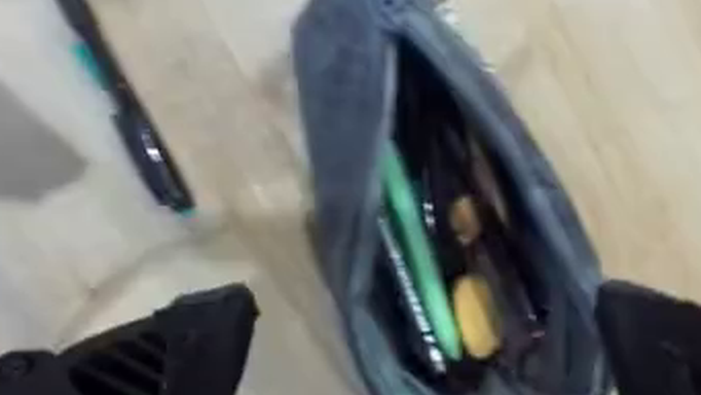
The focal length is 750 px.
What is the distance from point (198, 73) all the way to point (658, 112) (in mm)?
244

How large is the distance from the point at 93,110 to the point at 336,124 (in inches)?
4.72

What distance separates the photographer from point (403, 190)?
356 mm

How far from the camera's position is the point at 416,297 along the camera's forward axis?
357 millimetres

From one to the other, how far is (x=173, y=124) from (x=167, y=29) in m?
0.045

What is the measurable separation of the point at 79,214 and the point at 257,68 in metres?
0.110

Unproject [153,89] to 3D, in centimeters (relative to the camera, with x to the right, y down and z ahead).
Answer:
(-9.3, -5.1, 37.5)

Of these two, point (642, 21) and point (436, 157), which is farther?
point (642, 21)

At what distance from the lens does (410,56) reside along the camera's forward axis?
0.314 meters

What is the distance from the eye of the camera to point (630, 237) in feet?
1.321

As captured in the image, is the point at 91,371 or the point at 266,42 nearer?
the point at 91,371

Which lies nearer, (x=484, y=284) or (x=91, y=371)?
(x=91, y=371)

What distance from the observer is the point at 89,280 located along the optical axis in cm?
37.2

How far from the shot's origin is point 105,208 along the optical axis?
0.373 metres

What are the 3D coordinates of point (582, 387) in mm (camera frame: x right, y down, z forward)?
(108, 89, 338)

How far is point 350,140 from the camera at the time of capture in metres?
0.325

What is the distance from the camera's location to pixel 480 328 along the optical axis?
36.3 cm

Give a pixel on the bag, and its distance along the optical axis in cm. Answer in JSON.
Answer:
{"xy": [445, 243], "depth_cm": 36.2}
